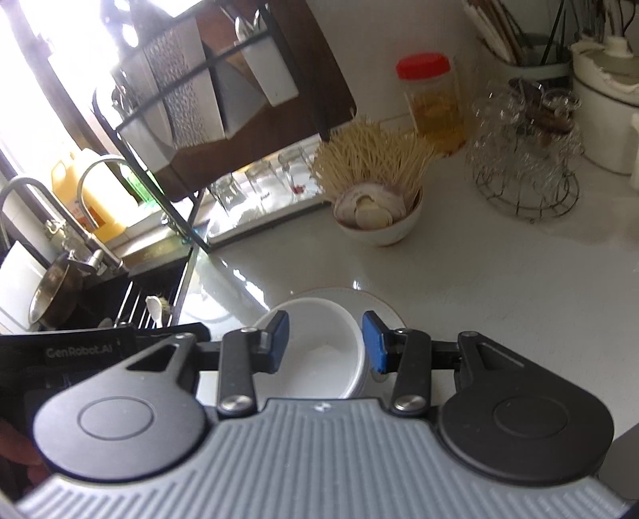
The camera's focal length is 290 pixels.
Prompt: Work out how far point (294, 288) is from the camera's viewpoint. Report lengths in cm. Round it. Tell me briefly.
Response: Depth: 40 centimetres.

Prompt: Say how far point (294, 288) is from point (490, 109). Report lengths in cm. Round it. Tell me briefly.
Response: About 35 centimetres.

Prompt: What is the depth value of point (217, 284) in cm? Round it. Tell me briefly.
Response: I'd estimate 47 centimetres.

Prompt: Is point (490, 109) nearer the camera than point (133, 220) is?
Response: yes

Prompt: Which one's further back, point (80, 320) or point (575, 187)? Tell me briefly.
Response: Point (80, 320) is the farther one.

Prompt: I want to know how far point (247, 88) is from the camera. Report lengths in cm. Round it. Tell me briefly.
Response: Depth: 36 centimetres.

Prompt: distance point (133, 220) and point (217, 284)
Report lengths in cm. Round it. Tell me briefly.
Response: My estimate is 48 centimetres.

